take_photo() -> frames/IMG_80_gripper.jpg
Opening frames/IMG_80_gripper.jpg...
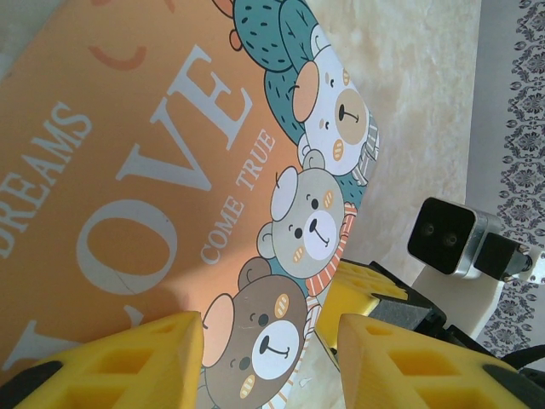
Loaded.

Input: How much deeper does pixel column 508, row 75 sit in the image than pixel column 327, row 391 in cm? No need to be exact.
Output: 23 cm
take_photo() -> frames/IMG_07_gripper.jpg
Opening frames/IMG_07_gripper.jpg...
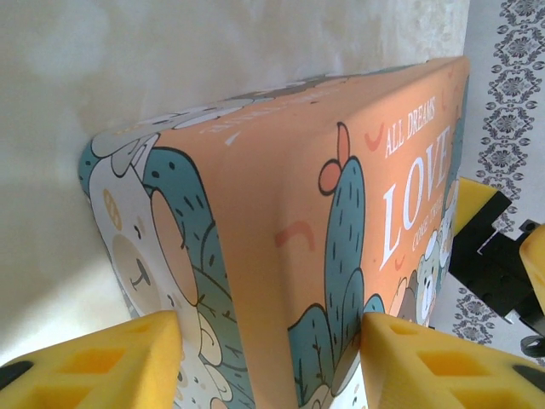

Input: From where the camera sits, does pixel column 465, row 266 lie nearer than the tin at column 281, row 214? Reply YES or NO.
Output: NO
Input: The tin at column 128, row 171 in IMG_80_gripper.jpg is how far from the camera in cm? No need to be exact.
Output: 8 cm
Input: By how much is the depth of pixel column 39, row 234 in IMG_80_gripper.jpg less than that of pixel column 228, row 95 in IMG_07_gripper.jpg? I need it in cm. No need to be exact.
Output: 7 cm
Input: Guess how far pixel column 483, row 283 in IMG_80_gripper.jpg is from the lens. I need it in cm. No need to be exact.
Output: 19 cm
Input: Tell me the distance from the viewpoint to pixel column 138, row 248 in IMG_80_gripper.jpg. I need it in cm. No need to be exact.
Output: 8 cm
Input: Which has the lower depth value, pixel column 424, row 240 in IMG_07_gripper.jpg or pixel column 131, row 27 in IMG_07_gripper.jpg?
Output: Pixel column 131, row 27 in IMG_07_gripper.jpg
